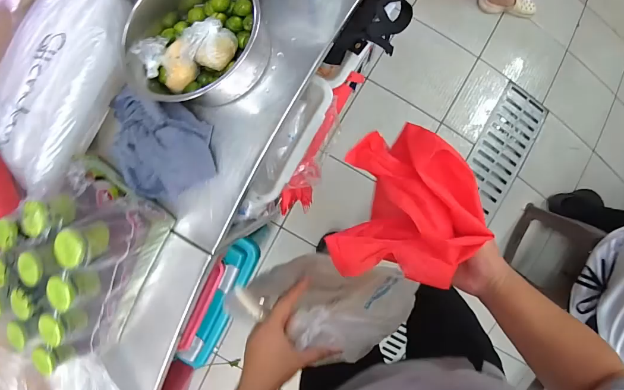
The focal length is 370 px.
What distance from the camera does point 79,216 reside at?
1.284 ft

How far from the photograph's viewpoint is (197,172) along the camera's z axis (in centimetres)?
46.5

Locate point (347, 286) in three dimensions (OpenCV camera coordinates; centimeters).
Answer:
(5.2, 13.6, 53.0)

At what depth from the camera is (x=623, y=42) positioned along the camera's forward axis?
1067 millimetres

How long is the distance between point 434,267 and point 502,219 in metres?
1.00

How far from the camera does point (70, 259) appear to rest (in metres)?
0.32

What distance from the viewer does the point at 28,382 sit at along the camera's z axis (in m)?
0.43

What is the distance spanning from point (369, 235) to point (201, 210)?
253mm

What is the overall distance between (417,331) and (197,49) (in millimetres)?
632

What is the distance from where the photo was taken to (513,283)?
388 millimetres

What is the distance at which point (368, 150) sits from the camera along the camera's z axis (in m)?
0.40

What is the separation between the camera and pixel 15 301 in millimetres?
337

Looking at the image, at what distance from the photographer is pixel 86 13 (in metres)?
0.35

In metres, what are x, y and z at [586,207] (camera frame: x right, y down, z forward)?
(1.059, 0.005, 1.127)

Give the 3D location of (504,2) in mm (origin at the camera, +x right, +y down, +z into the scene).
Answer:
(678, -742, 1075)

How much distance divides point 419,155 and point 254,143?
0.745 ft
